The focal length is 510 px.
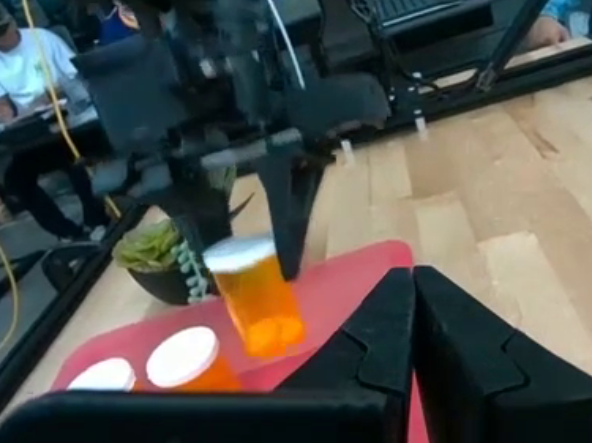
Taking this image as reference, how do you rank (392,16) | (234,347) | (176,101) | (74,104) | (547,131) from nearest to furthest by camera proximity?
(176,101) → (234,347) → (547,131) → (392,16) → (74,104)

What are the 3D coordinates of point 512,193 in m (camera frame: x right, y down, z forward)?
(0.207, -0.027, 0.465)

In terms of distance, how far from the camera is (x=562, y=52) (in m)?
0.65

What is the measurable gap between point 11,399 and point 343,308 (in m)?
0.31

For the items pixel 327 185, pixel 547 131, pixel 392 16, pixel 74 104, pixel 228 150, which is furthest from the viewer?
pixel 74 104

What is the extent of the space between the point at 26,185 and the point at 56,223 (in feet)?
0.83

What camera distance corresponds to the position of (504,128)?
58.5 cm

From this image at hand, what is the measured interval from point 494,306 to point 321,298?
0.13 m

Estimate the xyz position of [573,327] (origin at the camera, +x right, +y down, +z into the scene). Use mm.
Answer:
(181, 69, 314)

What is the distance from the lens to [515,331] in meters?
0.07

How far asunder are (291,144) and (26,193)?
268.8 cm

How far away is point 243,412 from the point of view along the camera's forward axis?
0.04 meters

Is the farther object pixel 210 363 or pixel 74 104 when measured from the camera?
pixel 74 104

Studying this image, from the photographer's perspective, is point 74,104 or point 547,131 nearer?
point 547,131

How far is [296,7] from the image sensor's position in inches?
45.27

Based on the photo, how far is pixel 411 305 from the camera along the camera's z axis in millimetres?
84

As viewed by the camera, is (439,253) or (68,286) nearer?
(439,253)

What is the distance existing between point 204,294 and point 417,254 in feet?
0.62

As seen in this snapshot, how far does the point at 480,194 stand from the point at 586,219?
11.1cm

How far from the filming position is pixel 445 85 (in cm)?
69.5

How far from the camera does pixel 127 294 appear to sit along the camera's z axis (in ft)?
1.88

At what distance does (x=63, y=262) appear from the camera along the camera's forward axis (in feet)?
2.15

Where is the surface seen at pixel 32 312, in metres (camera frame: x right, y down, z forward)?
(-1.054, 0.368, 2.240)
